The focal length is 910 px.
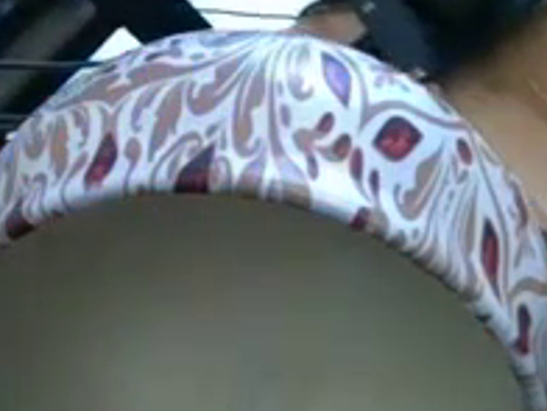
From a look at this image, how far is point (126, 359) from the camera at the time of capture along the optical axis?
0.341 ft

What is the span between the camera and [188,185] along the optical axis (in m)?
0.08

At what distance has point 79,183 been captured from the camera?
0.262 ft

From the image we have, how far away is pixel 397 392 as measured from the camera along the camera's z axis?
102 millimetres

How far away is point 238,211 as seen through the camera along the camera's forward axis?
0.304ft

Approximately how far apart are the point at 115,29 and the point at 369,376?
0.98 metres

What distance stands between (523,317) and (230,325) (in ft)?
0.10

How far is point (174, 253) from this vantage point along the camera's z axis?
0.10m

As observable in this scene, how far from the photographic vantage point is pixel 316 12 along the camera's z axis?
79.7 centimetres

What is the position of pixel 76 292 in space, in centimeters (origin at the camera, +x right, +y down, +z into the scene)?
(-2.1, 0.9, 9.8)

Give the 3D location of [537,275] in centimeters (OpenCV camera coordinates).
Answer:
(2.4, 0.6, 8.9)

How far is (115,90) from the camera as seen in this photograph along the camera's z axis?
88mm

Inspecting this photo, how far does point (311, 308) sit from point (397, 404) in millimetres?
14

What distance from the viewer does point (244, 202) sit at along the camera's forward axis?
0.09 m

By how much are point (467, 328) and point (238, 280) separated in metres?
0.02

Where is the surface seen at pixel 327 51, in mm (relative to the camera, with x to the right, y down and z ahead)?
(5, -15, 90)
